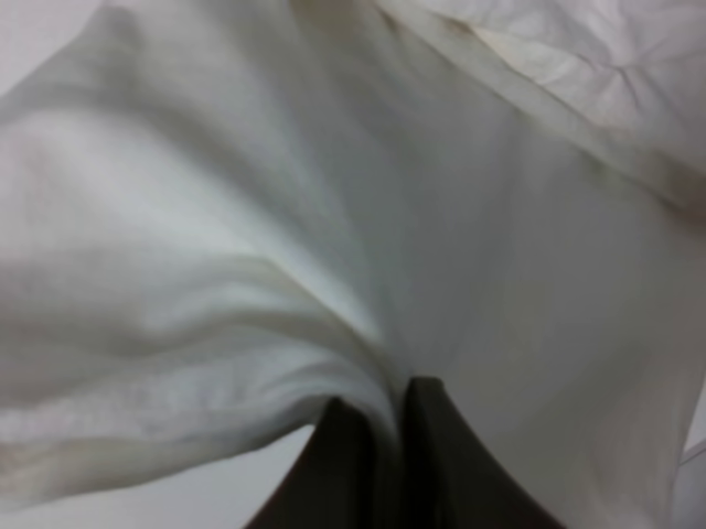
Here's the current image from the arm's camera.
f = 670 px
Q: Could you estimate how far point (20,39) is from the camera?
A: 28.9 cm
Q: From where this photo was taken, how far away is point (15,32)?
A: 28.9 cm
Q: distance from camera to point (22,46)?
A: 29.0 cm
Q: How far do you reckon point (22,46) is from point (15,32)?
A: 0.6 cm
